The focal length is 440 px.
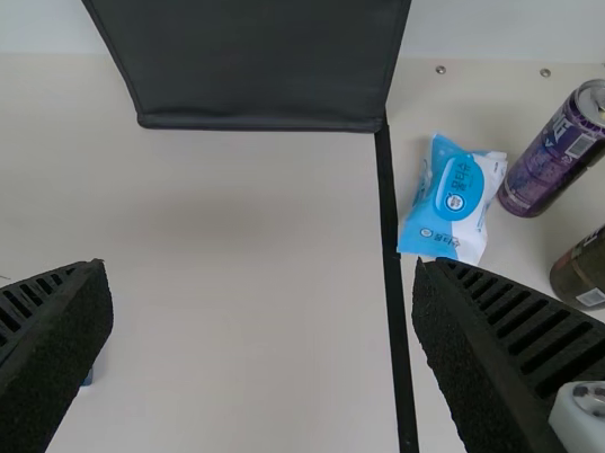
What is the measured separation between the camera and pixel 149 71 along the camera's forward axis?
479 millimetres

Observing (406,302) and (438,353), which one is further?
(406,302)

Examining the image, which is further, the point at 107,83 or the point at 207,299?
the point at 107,83

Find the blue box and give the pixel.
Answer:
(89, 378)

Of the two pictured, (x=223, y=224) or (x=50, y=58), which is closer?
(x=223, y=224)

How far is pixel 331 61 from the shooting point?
46.8cm

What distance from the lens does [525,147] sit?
0.554 metres

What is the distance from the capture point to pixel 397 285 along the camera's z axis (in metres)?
0.464

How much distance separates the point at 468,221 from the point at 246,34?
0.286 metres

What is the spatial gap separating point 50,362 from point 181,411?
0.355 metres

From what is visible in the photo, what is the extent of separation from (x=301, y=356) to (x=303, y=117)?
0.283 meters

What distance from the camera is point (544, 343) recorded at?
7.8cm

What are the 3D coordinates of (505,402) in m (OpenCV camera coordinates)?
(0.031, 0.027, 0.068)

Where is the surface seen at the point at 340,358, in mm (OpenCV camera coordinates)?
(37, 129, 427)

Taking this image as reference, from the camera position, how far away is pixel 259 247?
1.570ft

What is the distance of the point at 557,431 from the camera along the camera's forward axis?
6.1 cm

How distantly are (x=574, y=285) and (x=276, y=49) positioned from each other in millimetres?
378

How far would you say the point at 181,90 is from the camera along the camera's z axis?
0.504 metres
